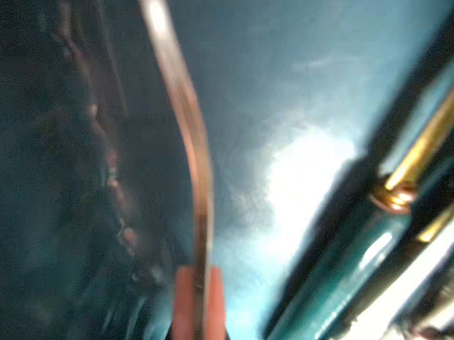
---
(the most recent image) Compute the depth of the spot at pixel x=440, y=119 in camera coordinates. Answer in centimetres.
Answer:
5.7 centimetres
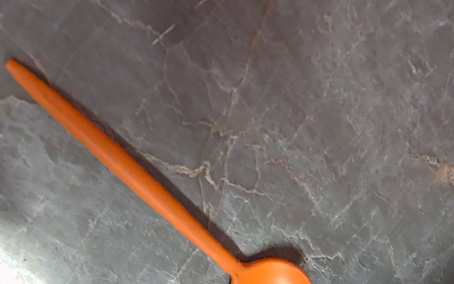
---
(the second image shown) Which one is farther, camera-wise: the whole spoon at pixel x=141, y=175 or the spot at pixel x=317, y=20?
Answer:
the spot at pixel x=317, y=20
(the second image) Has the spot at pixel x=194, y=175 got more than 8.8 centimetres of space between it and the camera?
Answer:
yep
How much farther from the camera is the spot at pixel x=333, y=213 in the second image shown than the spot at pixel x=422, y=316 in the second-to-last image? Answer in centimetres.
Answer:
12.0 centimetres
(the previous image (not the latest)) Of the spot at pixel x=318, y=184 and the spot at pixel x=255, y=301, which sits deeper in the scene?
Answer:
the spot at pixel x=255, y=301
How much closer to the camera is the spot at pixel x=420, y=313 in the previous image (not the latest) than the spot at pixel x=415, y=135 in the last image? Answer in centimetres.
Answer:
13.1 centimetres
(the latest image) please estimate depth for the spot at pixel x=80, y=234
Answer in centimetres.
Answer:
12.4 centimetres
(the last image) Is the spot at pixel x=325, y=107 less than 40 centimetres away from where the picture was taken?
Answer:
yep
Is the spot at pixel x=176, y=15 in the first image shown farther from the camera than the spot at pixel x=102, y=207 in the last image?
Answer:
nope
